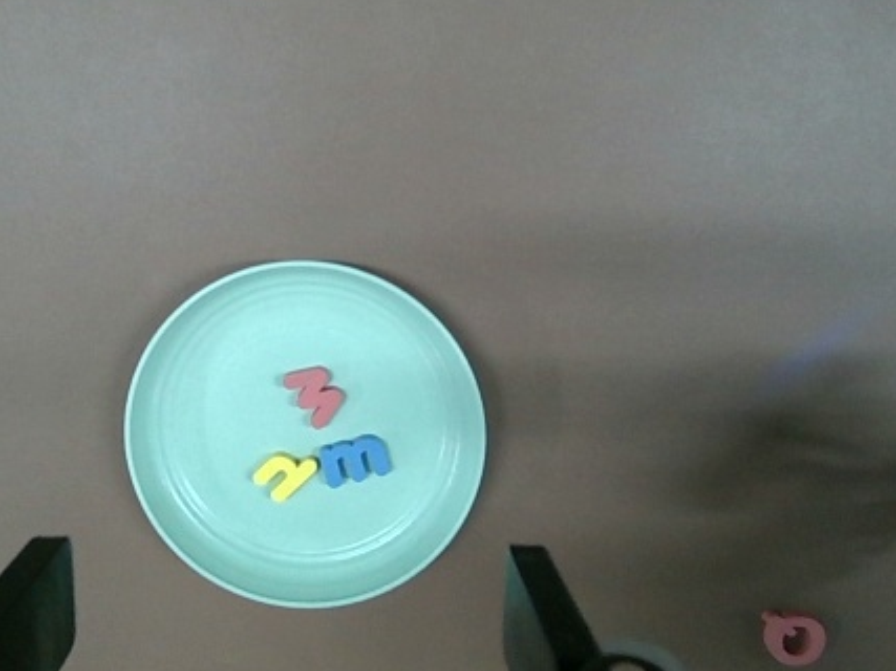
(1) Can you confirm the jaws are lined up with the green plate @ (210, 412) to within 5 centimetres? Write 1 for yes and 0 for no.
Solution: 0
(2) Please report the distance between the fingertips and the yellow foam small letter @ (299, 472). Answer in centimeters. Just the number.
Solution: 30.7
(3) How far forward, along the gripper's axis, is the green plate @ (210, 412) from the tips of the jaws? Answer in centimeters. Just the number.
Solution: 30.4
